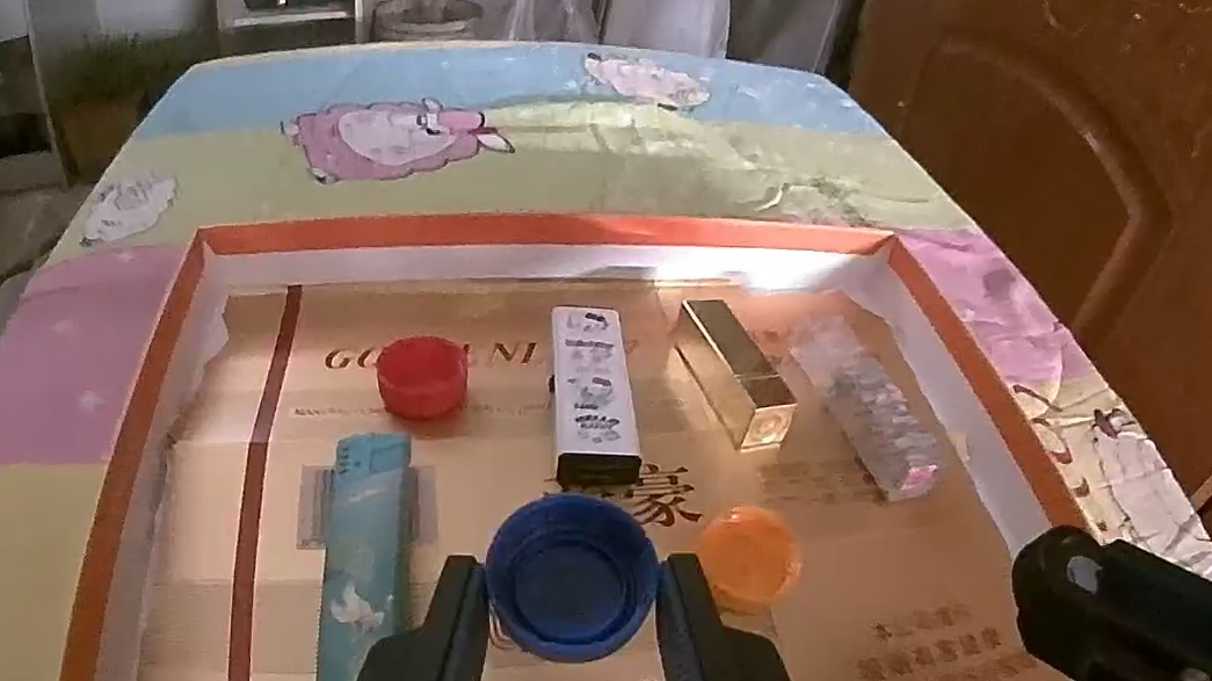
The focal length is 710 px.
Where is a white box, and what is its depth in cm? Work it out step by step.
Location: (593, 393)
Opposite edges: (553, 399), (633, 396)
Apparent size = sqrt((633 - 553)^2 + (399 - 396)^2) = 80 px
Actual size ≈ 2.6 cm
Distance = focal length * actual size / apparent size = 710 * 2.6 / 80 = 23.1 cm
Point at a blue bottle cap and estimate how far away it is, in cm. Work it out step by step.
Location: (571, 576)
Opposite edges: (554, 661), (587, 495)
Apparent size = sqrt((587 - 554)^2 + (661 - 495)^2) = 169 px
Actual size ≈ 3.0 cm
Distance = focal length * actual size / apparent size = 710 * 3.0 / 169 = 12.6 cm
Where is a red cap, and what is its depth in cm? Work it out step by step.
Location: (420, 374)
Opposite edges: (377, 381), (467, 381)
Apparent size = 467 - 377 = 90 px
Actual size ≈ 2.9 cm
Distance = focal length * actual size / apparent size = 710 * 2.9 / 90 = 22.9 cm
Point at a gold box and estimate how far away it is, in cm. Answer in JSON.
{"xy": [740, 374], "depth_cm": 23.3}
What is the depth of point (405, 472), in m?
0.196
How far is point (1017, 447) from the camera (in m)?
0.223
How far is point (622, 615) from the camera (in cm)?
12.1
